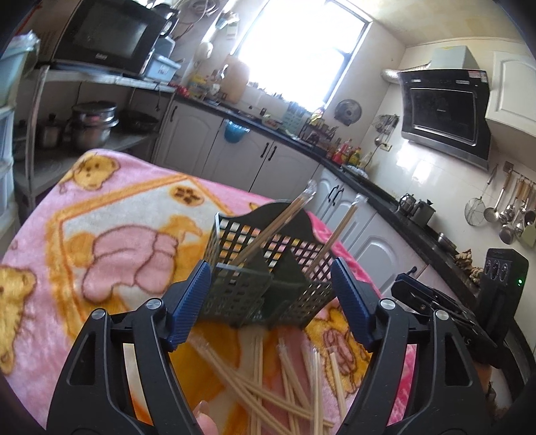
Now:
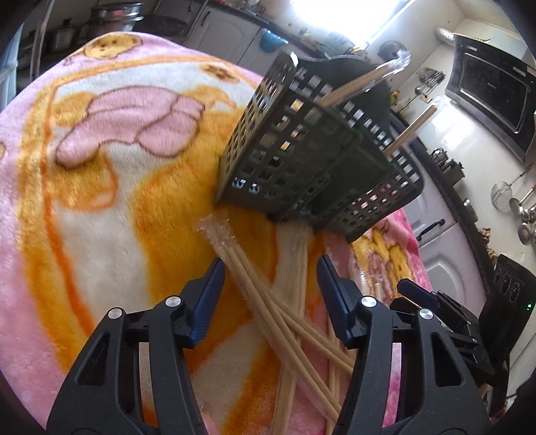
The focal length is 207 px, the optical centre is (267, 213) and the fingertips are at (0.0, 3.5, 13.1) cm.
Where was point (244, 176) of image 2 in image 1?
[210, 300]
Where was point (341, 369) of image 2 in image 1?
[298, 417]
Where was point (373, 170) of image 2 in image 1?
[293, 287]
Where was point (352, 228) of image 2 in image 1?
[300, 319]
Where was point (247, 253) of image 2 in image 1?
[217, 351]
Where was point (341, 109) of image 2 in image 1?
[270, 242]
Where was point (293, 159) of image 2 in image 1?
[240, 287]
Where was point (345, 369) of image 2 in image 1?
[301, 417]
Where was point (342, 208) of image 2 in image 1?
[283, 311]
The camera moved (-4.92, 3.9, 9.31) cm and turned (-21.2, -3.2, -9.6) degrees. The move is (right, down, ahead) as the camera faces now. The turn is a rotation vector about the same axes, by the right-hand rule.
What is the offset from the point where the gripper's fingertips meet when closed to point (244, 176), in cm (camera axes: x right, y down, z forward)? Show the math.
Same point in image 1: (210, 300)
Lens distortion: too large to triangulate
Depth by eye ≈ 14.6 cm
Right of the camera = (x - centre x) · depth / focal length = (244 - 267) · 14.6 / 207 = -1.6 cm
Down from the camera = (y - centre y) · depth / focal length = (176 - 213) · 14.6 / 207 = -2.6 cm
Offset = (right, down, depth) - fingertips = (-1.6, -2.6, 14.6) - (0.0, 3.5, 13.1) = (-1.6, -6.1, 1.5) cm
Is that point where the fingertips would close? no
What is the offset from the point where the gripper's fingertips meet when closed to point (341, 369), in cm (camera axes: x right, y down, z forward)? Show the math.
Same point in image 1: (298, 417)
Lens distortion: too large to triangulate
Depth by eye ≈ 12.6 cm
Right of the camera ≈ 6.1 cm
Down from the camera ≈ 12.9 cm
Offset = (right, down, depth) - fingertips = (6.1, 12.9, 12.6) - (0.0, 3.5, 13.1) = (6.1, 9.4, -0.5) cm
Is that point where the fingertips would close? no
